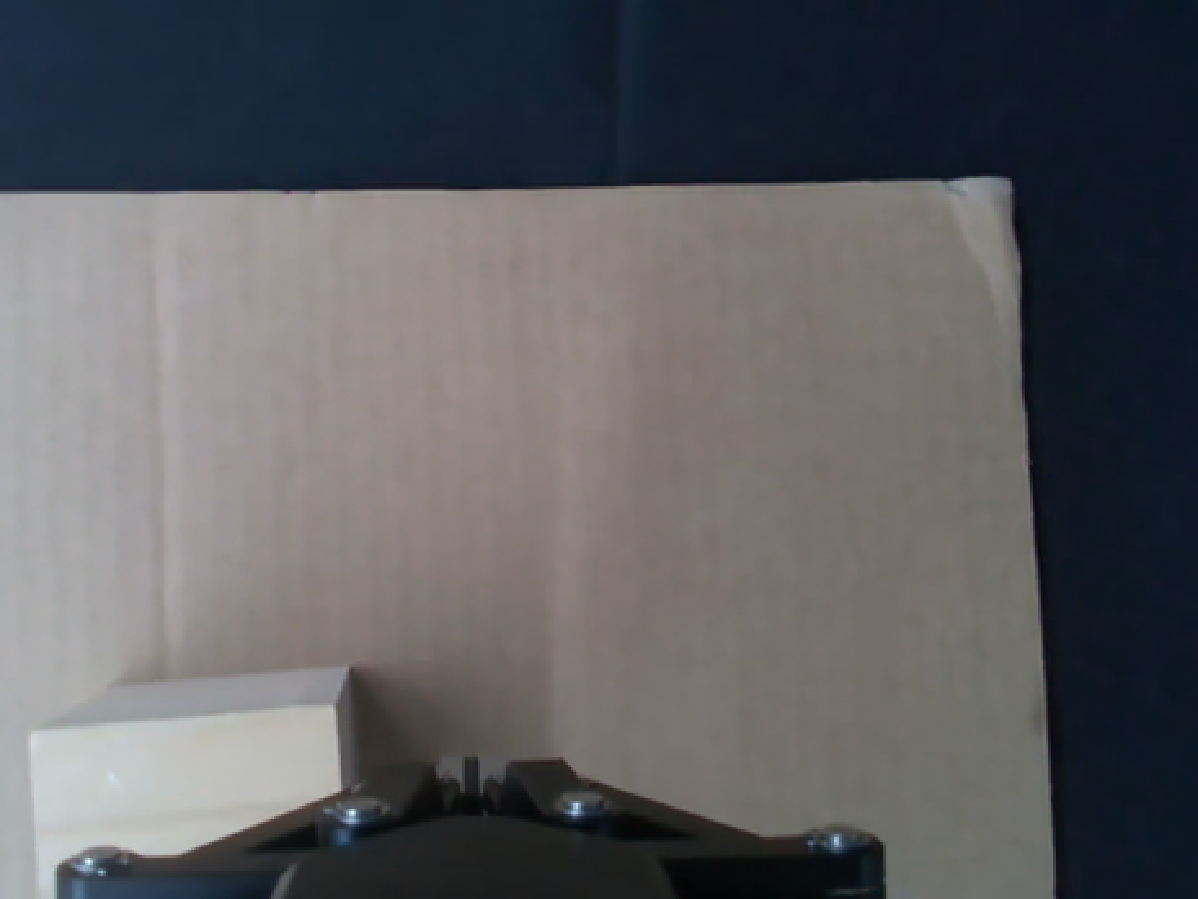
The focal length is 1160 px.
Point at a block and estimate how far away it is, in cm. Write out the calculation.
Location: (189, 758)
Opposite edges: (35, 832), (349, 679)
Apparent span = sqrt((349 - 35)^2 + (832 - 679)^2) = 349 px
True span ≈ 7.0 cm
Depth = focal length * true span / apparent span = 1160 * 7.0 / 349 = 23.3 cm
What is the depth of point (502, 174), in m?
0.308
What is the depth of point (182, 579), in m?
0.293
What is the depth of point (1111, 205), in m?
0.321
